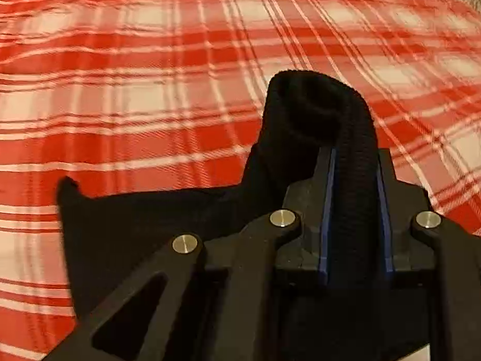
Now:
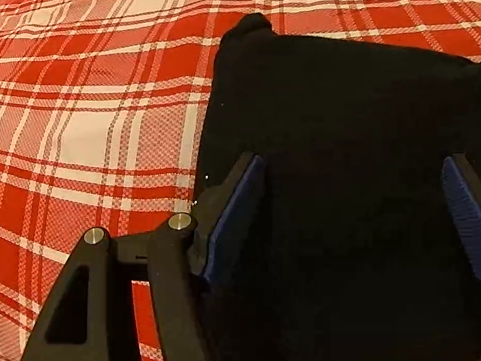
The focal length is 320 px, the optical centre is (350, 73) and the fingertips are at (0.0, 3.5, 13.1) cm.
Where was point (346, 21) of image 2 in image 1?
[176, 144]
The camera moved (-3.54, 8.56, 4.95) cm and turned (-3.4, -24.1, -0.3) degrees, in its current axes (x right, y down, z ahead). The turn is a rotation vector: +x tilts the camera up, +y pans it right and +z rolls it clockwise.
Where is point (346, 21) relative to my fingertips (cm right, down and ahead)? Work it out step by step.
In image 1: (176, 144)
Lens distortion: too large to triangulate
Estimated depth ≈ 24.1 cm
Right of the camera = (x - centre x) * depth / focal length = (346 - 350) * 24.1 / 320 = -0.3 cm
Down from the camera = (y - centre y) * depth / focal length = (21 - 73) * 24.1 / 320 = -3.9 cm
From the fingertips = (right, down, depth) - fingertips = (-0.3, -3.9, 24.1) - (0.0, 3.5, 13.1) = (-0.3, -7.4, 11.0) cm
Between the fingers? no
